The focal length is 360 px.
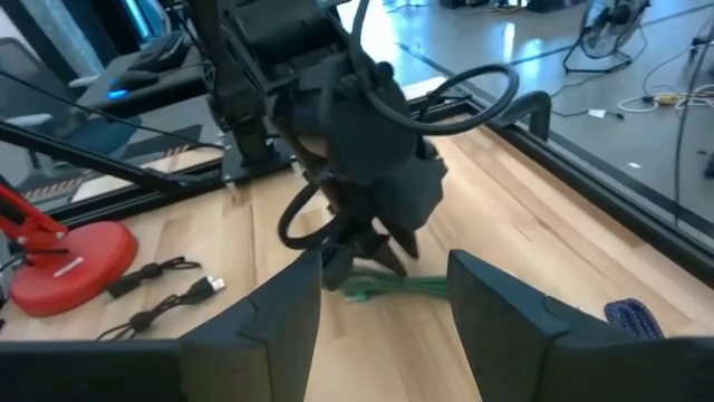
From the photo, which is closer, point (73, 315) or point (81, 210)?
point (73, 315)

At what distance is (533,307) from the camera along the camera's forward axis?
2.77 inches

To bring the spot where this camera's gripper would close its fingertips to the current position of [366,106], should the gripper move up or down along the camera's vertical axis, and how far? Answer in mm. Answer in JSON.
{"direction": "up", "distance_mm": 76}

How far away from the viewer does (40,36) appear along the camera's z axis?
3.917 metres

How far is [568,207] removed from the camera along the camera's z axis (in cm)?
41.1

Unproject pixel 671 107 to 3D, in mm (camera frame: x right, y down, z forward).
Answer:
(1750, -531, 1980)

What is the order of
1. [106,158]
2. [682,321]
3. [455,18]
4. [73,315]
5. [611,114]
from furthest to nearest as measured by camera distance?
[455,18]
[611,114]
[106,158]
[73,315]
[682,321]

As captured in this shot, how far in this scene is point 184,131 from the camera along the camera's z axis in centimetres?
82.0

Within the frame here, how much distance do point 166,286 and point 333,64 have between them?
0.358m

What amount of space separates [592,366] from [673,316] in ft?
1.111

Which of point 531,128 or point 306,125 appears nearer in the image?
point 306,125

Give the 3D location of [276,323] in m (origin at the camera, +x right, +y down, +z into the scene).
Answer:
(-0.013, 0.021, 0.062)

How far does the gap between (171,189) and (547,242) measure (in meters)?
0.530

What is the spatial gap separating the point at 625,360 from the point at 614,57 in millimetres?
3320

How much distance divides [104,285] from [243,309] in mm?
487

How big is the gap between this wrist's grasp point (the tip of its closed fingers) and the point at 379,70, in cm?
14.4

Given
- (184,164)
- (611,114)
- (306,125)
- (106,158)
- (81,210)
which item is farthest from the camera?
(611,114)

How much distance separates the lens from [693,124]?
6.028 ft

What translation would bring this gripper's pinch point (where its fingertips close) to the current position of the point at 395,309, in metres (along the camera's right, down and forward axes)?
(0.029, 0.083, 0.239)

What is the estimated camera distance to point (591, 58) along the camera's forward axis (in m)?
2.582

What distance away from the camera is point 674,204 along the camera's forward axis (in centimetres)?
145.5

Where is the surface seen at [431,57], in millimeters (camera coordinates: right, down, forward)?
(710, -1346, 3323)

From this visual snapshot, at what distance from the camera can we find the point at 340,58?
0.684 feet

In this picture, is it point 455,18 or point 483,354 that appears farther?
point 455,18

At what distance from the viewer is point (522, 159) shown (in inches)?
19.52

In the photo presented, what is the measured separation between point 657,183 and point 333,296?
70.82 inches

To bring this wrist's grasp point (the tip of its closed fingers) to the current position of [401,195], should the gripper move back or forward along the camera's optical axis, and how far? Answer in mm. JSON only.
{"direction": "forward", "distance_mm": 167}
